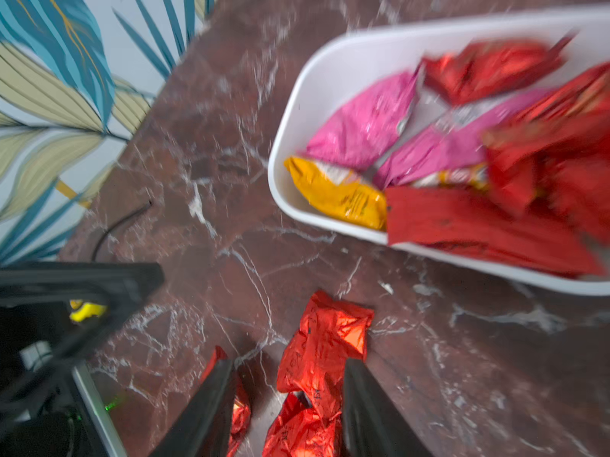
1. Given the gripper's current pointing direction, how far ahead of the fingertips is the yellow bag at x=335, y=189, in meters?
Looks like 0.142 m.
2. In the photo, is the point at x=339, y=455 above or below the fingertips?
The point at x=339, y=455 appears below the fingertips in the photo.
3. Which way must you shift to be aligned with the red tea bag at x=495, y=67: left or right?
Should be right.
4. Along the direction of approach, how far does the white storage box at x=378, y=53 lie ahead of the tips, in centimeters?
Approximately 20.2 cm.
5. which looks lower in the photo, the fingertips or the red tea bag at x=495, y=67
The fingertips are lower in the photo.
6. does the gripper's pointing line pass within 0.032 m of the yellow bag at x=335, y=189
no
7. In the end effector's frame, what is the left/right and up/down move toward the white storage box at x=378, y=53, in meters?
Move the gripper 0.078 m right and 0.113 m up.
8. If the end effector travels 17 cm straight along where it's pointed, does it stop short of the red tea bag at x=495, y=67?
no
